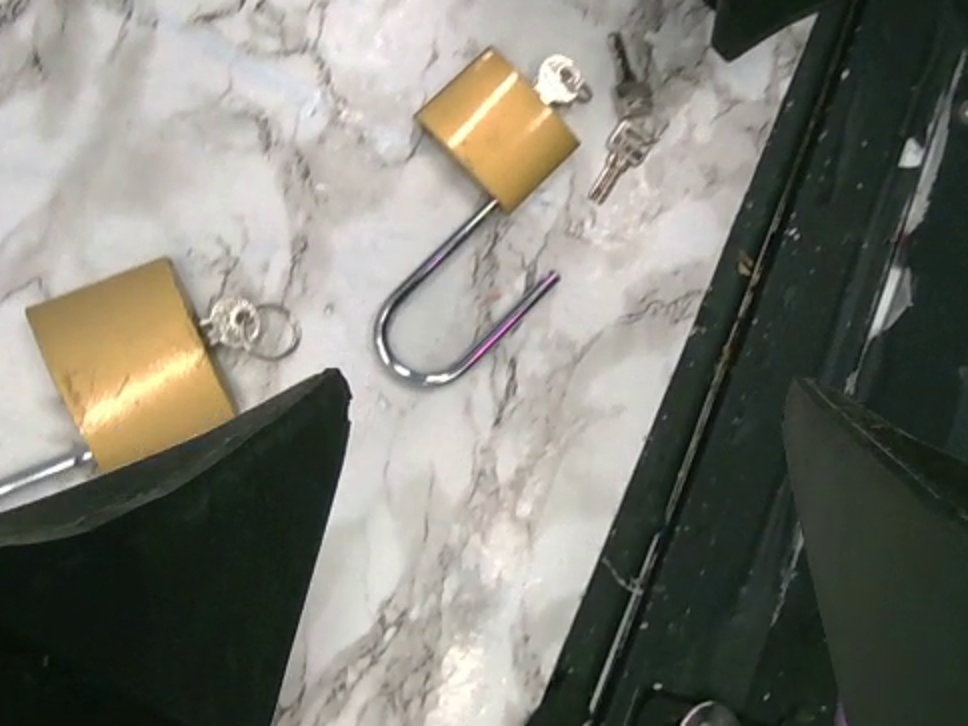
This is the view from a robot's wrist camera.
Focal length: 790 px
**Question:** how much do we shift the wrist sideways to center the fingers on the padlock shackle at (449,375)
In centimetres, please. Round it.
**Answer:** left: 6 cm

**Question:** Give me the fingertip distance to the small key at (561,85). In centimetres, please. Round it.
**Answer:** 23 cm

**Question:** The brass padlock at (495,119) — how far ahead of the fingertips along the approach axis? In centimetres, please. Round it.
**Answer:** 19 cm

**Question:** Which way is the brass padlock at (495,119) from the fingertips, left or right, and how far? In centimetres, please. Round it.
**Answer:** left: 4 cm

